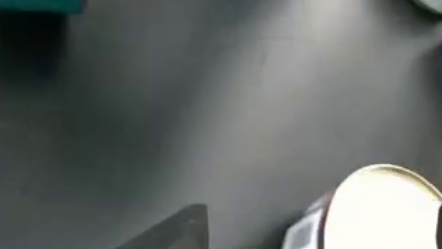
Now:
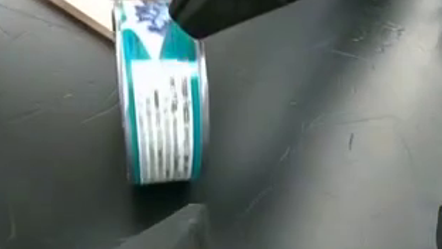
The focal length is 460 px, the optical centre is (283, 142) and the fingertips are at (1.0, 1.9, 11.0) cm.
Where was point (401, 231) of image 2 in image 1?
[305, 156]
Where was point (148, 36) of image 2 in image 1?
out of view
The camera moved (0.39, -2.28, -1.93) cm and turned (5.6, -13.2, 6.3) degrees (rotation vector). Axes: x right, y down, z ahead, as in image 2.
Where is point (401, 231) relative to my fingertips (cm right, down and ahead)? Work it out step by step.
Same point in image 1: (305, 156)
Lens distortion: small
Without the rotation = (305, 156) rotated by (-5.6, 13.2, -6.3) degrees = (419, 194)
Shift in y = 194 − 231 = -37 px
Pixels from centre = 194 − 142 = 52 px
Depth = (focal length × move down − pixels from centre × move ahead) / shift = (460 × (-2.28) − 52 × (-1.93)) / (-37) = (-1048.8 − (-100.36)) / (-37) = -948.44 / (-37) = 25.6 cm
Right of the camera = (x − centre x) × depth / focal length = (401 − 283) × 25.6 / 460 = 6.6 cm
Down from the camera = (y − centre y) × depth / focal length = (231 − 142) × 25.6 / 460 = 5.0 cm
Offset = (right, down, depth) − fingertips = (6.6, 5.0, 25.6) − (1.0, 1.9, 11.0) = (5.6, 3.1, 14.6) cm
Would the fingertips close on that exact spot? no
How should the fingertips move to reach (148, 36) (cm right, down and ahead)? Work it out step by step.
Same point in image 1: out of view, so can't triangulate
Depth ≈ 17.8 cm
Right of the camera = (x − centre x) × depth / focal length = (148 − 283) × 17.8 / 460 = -5.2 cm
Down from the camera = (y − centre y) × depth / focal length = (36 − 142) × 17.8 / 460 = -4.1 cm
Offset = (right, down, depth) − fingertips = (-5.2, -4.1, 17.8) − (1.0, 1.9, 11.0) = (-6.2, -6.0, 6.8) cm
Would the fingertips close on that exact spot? no
